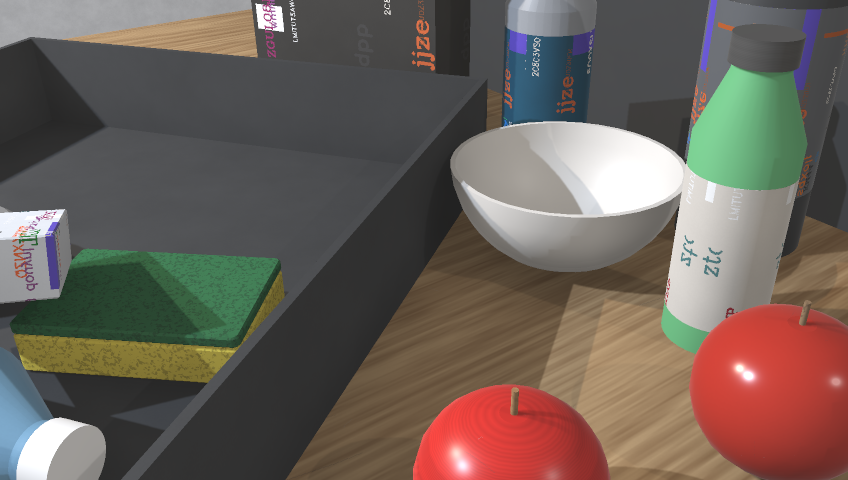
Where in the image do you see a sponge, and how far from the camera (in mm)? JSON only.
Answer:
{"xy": [148, 314], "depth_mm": 383}

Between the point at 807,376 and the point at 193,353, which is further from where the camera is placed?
the point at 193,353

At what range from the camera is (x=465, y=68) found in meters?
0.63

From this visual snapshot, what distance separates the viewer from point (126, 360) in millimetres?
379

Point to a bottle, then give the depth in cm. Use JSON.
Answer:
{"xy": [737, 186], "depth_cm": 35.4}

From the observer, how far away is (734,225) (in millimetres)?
362

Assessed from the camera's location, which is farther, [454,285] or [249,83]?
[249,83]

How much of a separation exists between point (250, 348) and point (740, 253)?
0.23m

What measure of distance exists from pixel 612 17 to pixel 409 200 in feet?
1.77

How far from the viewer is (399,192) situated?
1.360 ft

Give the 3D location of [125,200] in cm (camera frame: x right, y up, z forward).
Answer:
(-21.0, 2.8, 55.9)

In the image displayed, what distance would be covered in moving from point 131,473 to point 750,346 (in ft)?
0.74

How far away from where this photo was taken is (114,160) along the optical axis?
0.62 m

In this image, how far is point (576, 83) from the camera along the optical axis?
58.4 cm

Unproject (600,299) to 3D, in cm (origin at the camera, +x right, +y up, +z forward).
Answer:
(9.9, -3.3, 44.6)

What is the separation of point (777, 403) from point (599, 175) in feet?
0.84

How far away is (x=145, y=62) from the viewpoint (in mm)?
641

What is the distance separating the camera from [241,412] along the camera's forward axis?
0.29 m

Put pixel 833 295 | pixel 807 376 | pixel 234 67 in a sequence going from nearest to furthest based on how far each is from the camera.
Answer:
pixel 807 376 → pixel 833 295 → pixel 234 67
